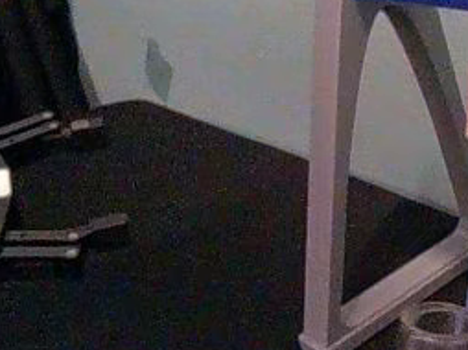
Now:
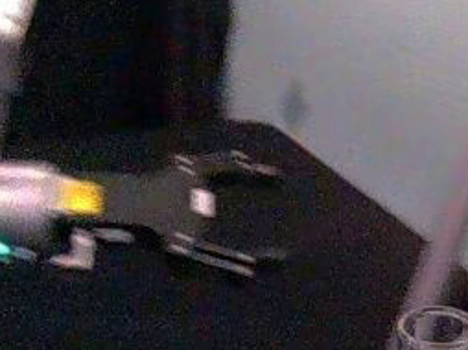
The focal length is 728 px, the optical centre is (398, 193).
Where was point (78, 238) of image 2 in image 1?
out of view
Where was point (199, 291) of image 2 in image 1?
[69, 302]
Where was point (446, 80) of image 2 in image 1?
out of view
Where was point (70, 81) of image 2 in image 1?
out of view
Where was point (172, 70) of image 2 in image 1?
[14, 72]
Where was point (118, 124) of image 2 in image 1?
out of view
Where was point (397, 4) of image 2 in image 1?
out of view
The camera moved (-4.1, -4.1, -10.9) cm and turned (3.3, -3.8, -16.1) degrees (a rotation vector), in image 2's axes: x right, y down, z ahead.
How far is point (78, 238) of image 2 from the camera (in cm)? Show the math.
Same point in image 1: out of view, so can't triangulate
Depth ~ 46.0 cm
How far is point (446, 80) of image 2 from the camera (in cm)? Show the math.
Same point in image 1: out of view, so can't triangulate
Depth ~ 69.9 cm
